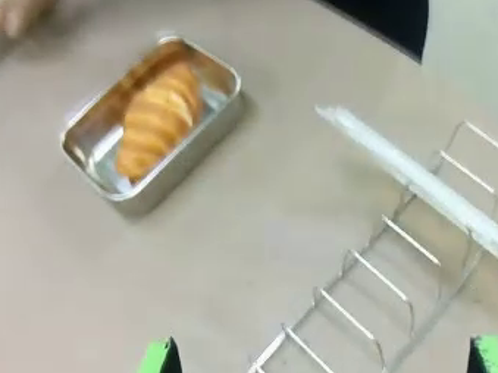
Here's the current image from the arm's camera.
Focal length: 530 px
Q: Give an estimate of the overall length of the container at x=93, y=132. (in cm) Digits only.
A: 19.6
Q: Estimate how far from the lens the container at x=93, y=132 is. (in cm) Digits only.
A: 56.6
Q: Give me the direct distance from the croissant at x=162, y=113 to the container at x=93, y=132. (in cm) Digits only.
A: 8.9
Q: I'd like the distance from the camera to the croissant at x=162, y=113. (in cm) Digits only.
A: 54.5
